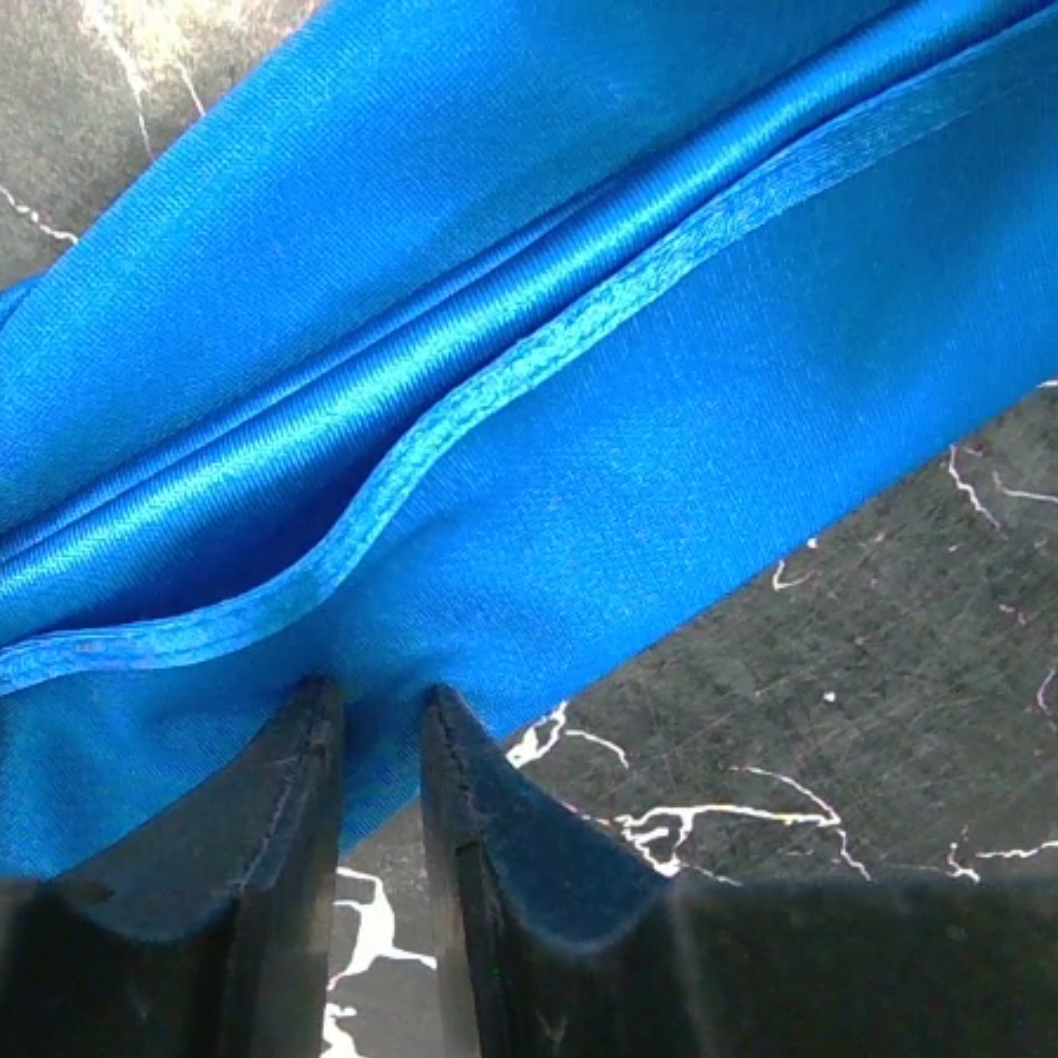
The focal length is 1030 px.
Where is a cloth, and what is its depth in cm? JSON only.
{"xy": [582, 272], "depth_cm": 12.0}
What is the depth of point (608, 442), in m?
0.134
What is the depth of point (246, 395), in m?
0.127
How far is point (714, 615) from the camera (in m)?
0.161
